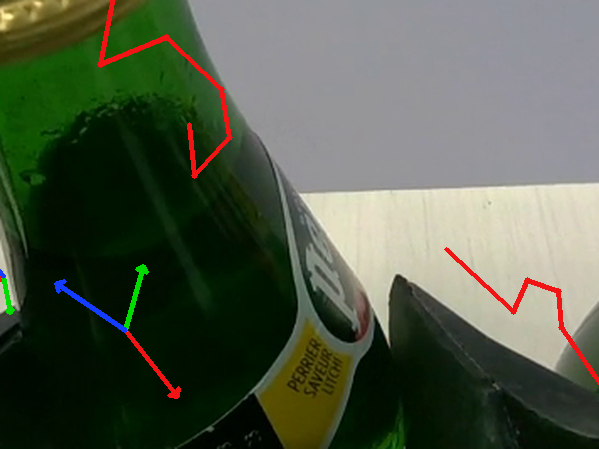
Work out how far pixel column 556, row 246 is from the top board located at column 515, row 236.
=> 14 mm
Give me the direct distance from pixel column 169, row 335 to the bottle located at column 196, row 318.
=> 4 mm
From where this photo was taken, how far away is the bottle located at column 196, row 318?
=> 83 mm
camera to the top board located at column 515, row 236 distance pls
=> 241 mm
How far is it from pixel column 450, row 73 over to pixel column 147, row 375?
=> 245 mm
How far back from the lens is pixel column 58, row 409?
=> 86 mm
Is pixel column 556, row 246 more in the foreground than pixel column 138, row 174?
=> no
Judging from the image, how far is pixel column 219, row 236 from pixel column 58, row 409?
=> 32 mm
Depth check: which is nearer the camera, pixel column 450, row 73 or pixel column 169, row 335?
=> pixel column 169, row 335
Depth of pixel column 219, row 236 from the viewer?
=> 82 mm
